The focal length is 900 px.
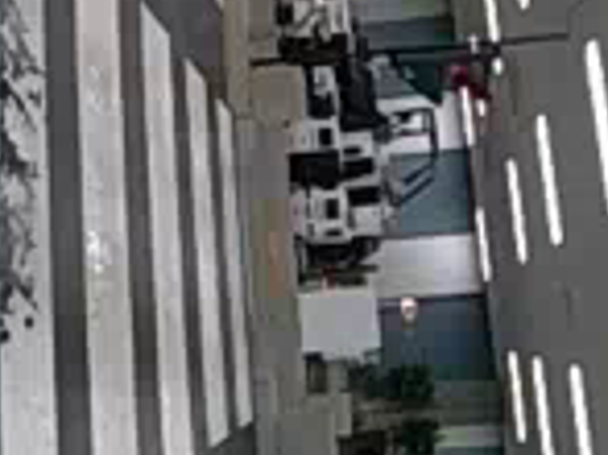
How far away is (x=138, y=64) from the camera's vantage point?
13.692 feet

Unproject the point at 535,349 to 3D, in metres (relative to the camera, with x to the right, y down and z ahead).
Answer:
(2.644, 1.394, 10.776)

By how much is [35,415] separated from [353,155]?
7.597 metres

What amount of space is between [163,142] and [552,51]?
4818 millimetres

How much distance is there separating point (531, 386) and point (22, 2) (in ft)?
31.770

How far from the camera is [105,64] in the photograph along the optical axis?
3.671 m

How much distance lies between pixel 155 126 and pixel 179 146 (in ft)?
1.714

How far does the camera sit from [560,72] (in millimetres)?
7881

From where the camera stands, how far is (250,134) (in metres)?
7.067

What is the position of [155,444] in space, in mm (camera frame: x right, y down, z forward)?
(-655, 935, 3924)

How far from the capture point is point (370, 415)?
602.22 inches

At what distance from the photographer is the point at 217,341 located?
17.717 ft

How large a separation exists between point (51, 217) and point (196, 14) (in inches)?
120.07

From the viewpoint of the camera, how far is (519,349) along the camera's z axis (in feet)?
39.723

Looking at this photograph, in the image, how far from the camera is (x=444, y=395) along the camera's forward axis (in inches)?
598.29

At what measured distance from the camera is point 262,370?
22.359 ft

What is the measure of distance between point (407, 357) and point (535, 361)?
4562 mm

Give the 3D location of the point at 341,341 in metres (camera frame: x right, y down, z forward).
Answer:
(0.337, 1.105, 9.011)
